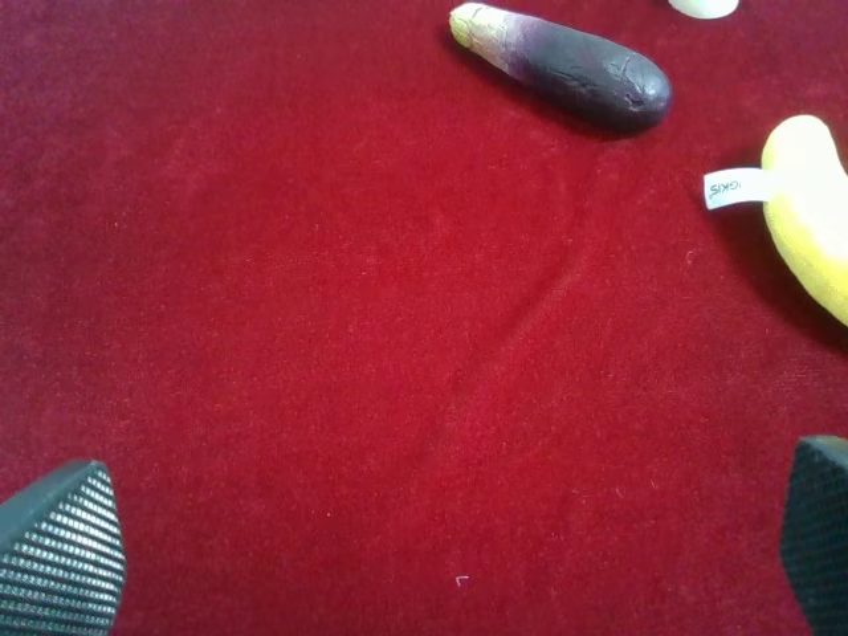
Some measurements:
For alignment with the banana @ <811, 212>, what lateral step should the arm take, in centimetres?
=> Right 20.0 centimeters.
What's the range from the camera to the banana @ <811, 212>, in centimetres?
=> 42.6 centimeters.
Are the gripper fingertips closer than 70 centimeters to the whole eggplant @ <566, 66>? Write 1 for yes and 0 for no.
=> 1
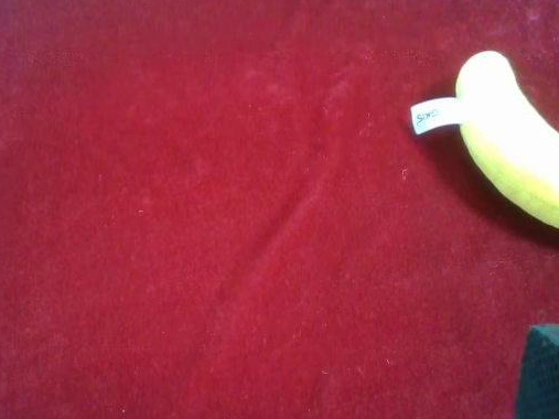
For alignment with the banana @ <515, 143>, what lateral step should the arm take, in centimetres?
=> Right 18.2 centimeters.
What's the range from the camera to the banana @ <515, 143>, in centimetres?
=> 42.8 centimeters.
